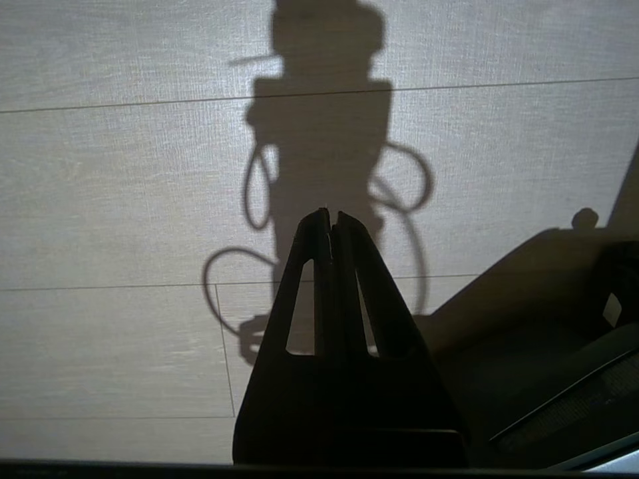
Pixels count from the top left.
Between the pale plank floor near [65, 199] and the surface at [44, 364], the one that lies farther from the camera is the surface at [44, 364].
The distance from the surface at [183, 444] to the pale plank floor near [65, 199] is 0.36 m.
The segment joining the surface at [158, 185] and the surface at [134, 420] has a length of 0.33 m.
